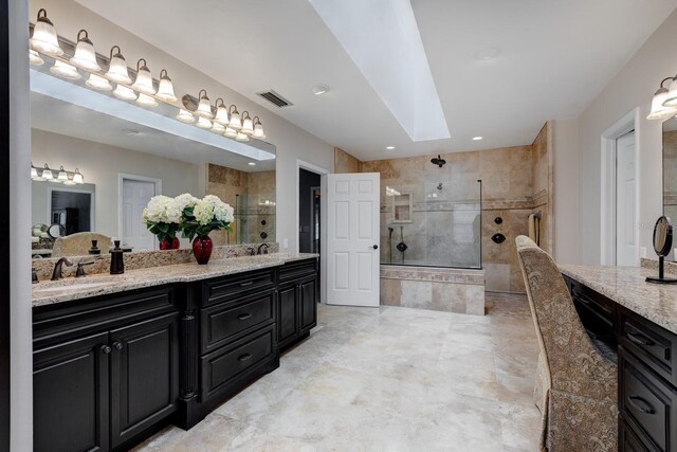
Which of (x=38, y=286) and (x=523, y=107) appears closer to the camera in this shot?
(x=38, y=286)

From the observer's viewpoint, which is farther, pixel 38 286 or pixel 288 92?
pixel 288 92

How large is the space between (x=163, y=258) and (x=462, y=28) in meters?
2.82

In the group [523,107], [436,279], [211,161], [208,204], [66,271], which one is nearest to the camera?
[66,271]

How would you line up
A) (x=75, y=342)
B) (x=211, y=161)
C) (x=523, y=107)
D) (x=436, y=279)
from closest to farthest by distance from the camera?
(x=75, y=342) < (x=211, y=161) < (x=523, y=107) < (x=436, y=279)

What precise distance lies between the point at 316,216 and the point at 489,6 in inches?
184

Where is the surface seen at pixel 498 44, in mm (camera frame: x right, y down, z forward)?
(1249, -1410, 2447)

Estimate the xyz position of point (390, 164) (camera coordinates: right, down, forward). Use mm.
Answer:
(1061, -1244, 6363)

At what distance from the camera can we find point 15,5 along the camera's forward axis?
855 millimetres

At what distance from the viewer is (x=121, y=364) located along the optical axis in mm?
1548

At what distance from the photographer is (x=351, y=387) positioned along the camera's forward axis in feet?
7.59

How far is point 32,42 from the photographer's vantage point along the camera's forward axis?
167cm

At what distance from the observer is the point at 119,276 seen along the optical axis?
6.05ft

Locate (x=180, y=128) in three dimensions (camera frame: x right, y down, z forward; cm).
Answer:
(-132, -81, 263)

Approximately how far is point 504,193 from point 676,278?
407 cm

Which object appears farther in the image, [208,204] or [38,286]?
[208,204]

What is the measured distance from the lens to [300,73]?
2746mm

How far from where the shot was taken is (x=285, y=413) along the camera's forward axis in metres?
2.01

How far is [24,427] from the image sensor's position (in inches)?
36.5

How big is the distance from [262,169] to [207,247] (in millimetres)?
1316

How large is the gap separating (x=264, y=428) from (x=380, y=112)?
3.28 meters

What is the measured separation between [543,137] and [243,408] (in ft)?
16.0

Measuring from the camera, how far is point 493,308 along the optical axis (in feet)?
15.0
